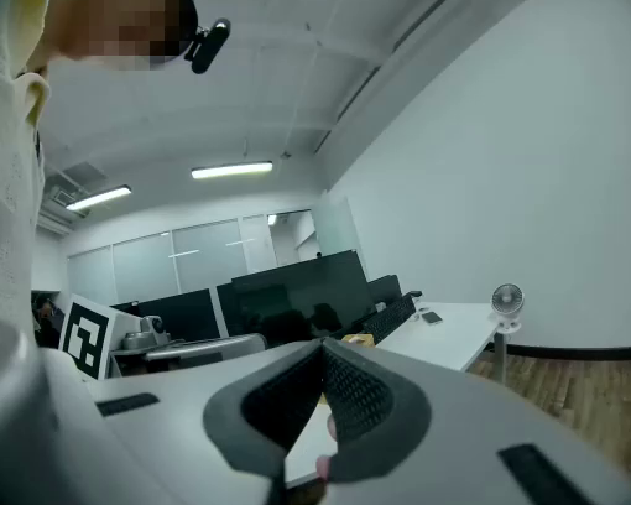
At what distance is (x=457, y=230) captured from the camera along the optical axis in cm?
134.0

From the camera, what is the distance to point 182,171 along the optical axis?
2.667 metres

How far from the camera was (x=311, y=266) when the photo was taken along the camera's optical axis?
84.1 centimetres

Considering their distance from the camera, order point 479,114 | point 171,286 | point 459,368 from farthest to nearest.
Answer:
point 171,286 → point 479,114 → point 459,368

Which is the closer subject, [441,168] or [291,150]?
[441,168]

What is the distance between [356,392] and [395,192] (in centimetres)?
216.5

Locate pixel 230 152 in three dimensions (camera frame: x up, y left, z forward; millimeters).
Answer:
(1780, 1548, 2981)

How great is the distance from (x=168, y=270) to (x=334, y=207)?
285.8 cm

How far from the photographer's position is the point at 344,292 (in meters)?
0.859

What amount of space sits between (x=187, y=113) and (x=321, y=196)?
2440 mm

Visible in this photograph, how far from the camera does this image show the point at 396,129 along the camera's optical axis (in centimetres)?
169.0

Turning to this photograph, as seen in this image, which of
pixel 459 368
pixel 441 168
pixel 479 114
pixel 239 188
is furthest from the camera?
pixel 239 188

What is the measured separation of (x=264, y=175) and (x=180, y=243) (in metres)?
1.829

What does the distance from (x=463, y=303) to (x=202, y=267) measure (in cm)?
316.1

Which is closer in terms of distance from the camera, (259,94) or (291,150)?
(259,94)

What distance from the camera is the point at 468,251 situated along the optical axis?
1275 millimetres

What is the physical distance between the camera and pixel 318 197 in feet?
11.485

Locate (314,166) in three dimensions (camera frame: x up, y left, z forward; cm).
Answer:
(174.7, 2.5, 357.8)

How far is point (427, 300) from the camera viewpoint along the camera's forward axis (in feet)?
5.691

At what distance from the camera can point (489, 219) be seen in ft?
3.498

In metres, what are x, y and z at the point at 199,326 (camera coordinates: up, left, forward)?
(-0.397, 0.622, 0.891)

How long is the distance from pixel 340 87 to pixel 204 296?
309.9cm

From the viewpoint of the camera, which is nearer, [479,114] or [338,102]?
[479,114]
